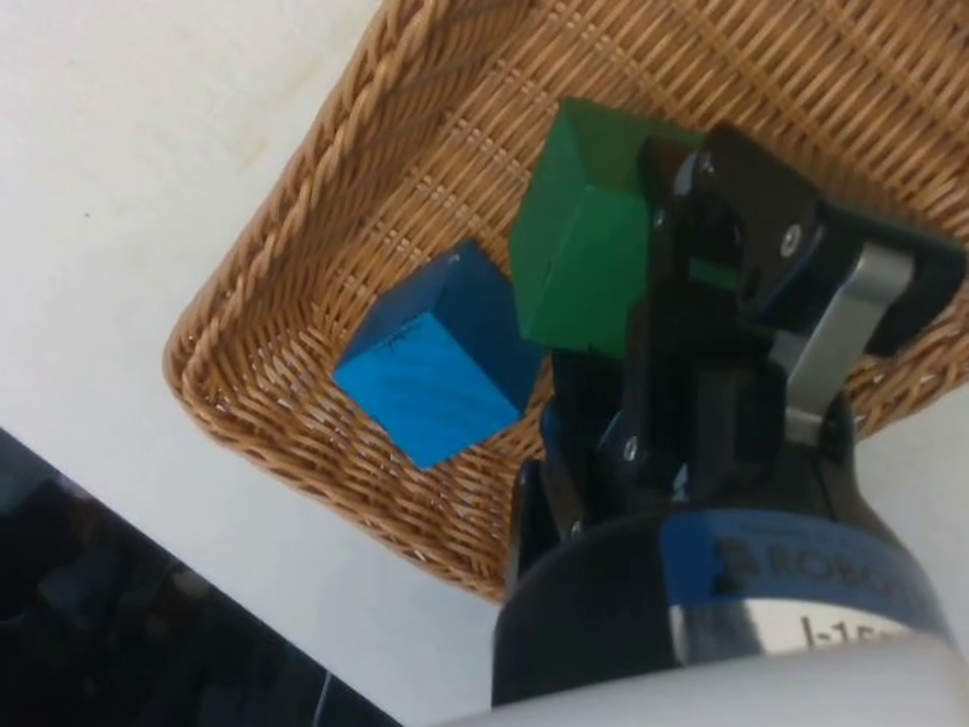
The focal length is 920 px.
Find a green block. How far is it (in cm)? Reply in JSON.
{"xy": [580, 234], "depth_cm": 22.9}
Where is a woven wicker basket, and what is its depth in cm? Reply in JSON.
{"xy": [412, 162], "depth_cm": 31.8}
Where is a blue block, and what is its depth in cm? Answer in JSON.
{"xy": [439, 364], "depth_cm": 29.8}
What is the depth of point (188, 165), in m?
0.359
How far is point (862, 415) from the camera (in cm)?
28.4
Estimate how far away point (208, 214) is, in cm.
37.1
